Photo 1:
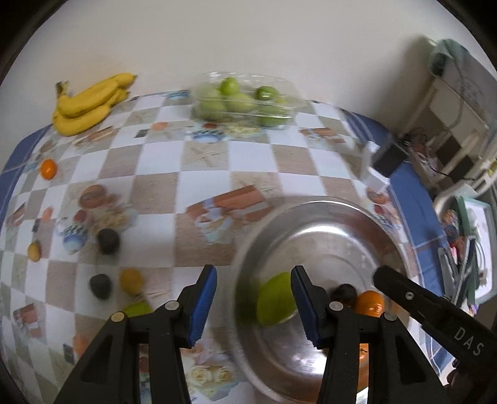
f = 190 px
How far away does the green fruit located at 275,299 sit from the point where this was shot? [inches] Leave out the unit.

6

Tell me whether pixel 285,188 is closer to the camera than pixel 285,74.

yep

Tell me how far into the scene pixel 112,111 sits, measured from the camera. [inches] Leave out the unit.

11

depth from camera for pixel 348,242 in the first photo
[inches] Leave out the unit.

9

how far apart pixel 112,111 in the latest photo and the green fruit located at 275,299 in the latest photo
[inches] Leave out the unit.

18

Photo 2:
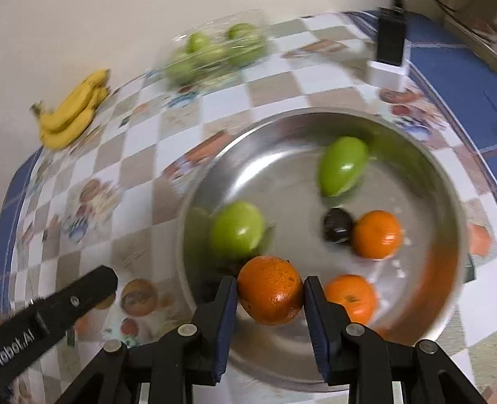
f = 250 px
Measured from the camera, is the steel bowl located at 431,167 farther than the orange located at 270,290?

yep

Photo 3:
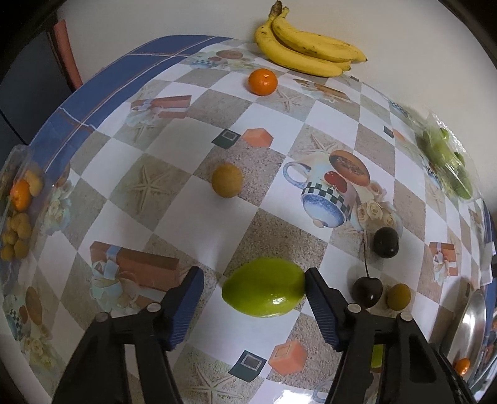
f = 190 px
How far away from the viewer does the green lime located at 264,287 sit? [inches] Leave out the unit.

4

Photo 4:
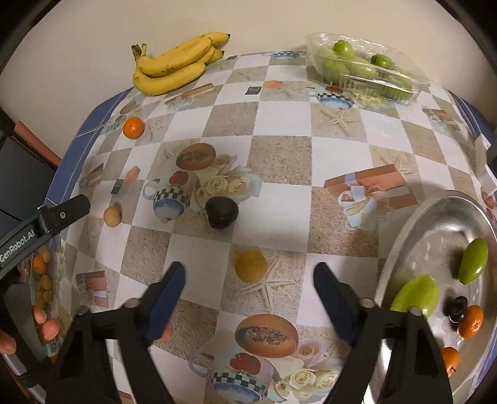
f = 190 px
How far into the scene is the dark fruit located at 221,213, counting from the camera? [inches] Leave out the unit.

6

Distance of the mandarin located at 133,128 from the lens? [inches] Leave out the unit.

9

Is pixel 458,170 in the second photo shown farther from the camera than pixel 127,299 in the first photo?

yep

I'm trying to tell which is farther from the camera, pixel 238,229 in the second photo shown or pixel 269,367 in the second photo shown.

pixel 238,229 in the second photo shown

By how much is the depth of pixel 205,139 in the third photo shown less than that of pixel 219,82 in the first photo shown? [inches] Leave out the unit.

5

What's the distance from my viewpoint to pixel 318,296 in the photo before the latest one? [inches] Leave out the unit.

3

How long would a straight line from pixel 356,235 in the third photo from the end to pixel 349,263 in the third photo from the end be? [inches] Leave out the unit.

1

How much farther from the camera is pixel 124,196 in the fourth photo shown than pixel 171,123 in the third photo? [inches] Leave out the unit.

1

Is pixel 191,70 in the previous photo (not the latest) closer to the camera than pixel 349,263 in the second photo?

nope

